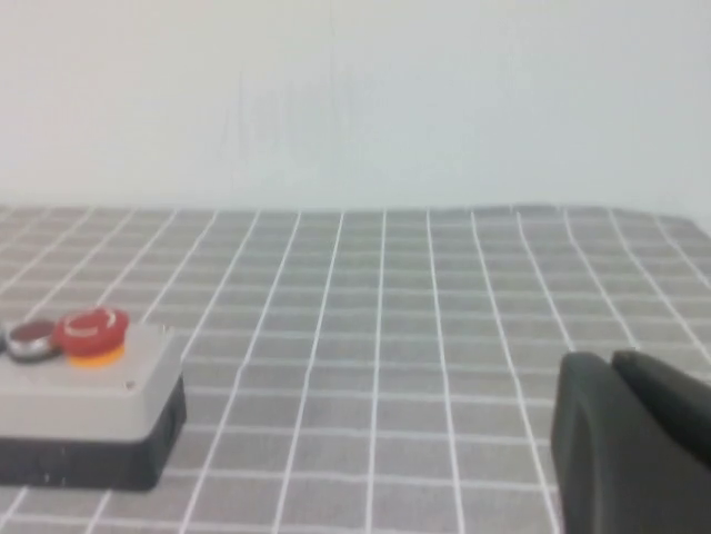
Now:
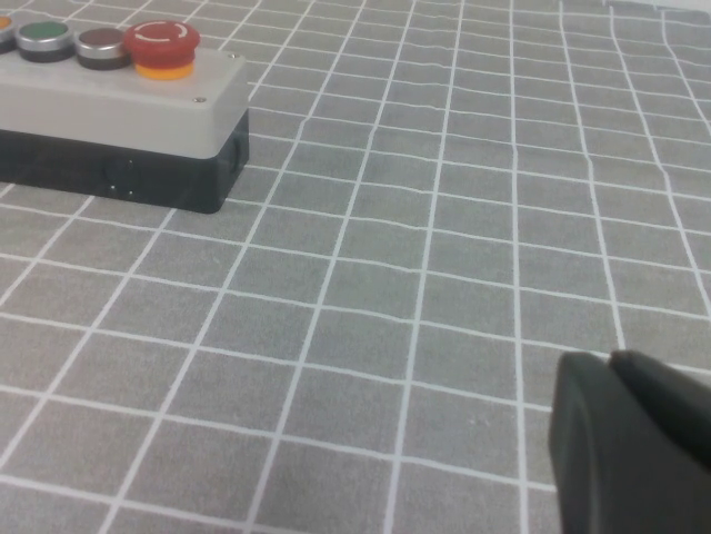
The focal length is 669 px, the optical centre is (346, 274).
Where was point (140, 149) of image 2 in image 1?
[72, 438]
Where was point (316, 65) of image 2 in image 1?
[252, 301]
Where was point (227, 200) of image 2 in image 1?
[164, 471]
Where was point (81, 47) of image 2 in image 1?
[12, 345]
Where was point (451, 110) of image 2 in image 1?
[382, 337]
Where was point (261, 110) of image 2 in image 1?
[198, 361]
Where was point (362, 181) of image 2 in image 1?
[301, 430]
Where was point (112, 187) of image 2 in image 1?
[46, 477]
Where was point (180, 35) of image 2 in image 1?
[109, 322]
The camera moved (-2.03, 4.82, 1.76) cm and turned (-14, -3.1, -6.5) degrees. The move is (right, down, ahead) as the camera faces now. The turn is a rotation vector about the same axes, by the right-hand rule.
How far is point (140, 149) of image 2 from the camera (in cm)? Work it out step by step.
In image 1: (72, 438)
Lens distortion: small
With the camera's turn undone = (72, 438) rotated by (14, 3.1, 6.5) degrees = (112, 242)
Disparity in y = 242 - 149 = 93 px
Pixels from centre = 242 - 274 = -32 px
Depth = (focal length * move down - pixels from centre * move ahead) / disparity = (669 * 4.82 - (-32) * 1.76) / 93 = (3224.58 - (-56.32)) / 93 = 3280.9 / 93 = 35.3 cm
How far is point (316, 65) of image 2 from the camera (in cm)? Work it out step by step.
In image 1: (252, 301)
Lens distortion: small
With the camera's turn undone = (252, 301) rotated by (14, 3.1, 6.5) degrees = (294, 127)
Disparity in y = 127 - 65 = 62 px
Pixels from centre = 127 - 274 = -147 px
Depth = (focal length * move down - pixels from centre * move ahead) / disparity = (669 * 4.82 - (-147) * 1.76) / 62 = (3224.58 - (-258.72)) / 62 = 3483.3 / 62 = 56.2 cm
